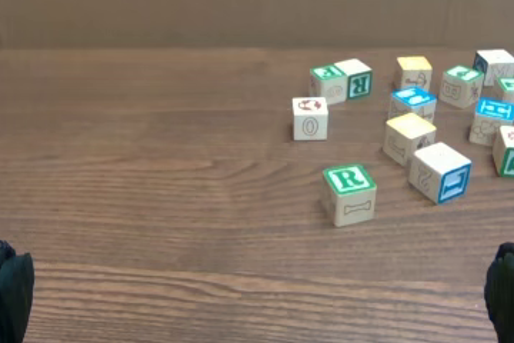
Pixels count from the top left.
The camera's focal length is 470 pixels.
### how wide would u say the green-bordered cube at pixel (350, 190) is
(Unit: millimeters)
36

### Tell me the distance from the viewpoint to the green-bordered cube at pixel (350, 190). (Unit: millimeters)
318

